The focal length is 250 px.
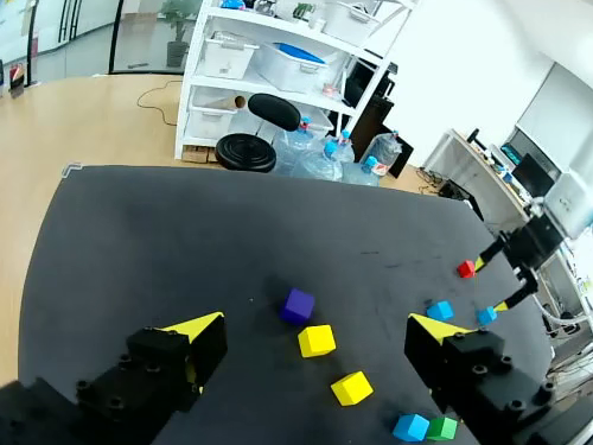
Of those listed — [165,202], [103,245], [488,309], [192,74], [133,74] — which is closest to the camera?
[103,245]

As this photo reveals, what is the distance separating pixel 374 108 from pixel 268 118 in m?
0.948

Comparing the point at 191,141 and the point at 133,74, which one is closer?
the point at 191,141

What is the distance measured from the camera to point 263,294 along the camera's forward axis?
298 mm

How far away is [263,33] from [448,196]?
2388 mm

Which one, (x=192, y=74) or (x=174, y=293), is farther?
(x=192, y=74)

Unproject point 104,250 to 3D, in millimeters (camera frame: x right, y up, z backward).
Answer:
(-244, -34, -247)

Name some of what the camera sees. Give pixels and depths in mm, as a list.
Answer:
- purple cube (300, 304): 274 mm

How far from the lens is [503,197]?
216.8cm

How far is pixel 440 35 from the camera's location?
1449mm

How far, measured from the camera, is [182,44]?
7.234 feet

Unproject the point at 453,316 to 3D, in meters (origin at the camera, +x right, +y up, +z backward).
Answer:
(0.294, -0.178, -0.379)

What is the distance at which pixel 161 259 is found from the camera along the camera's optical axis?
0.276 meters

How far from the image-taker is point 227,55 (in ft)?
3.488

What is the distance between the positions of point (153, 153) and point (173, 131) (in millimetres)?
322

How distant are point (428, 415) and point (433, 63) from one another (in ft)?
8.121

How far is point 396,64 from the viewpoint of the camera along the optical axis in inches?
62.56

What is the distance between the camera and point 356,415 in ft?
0.723
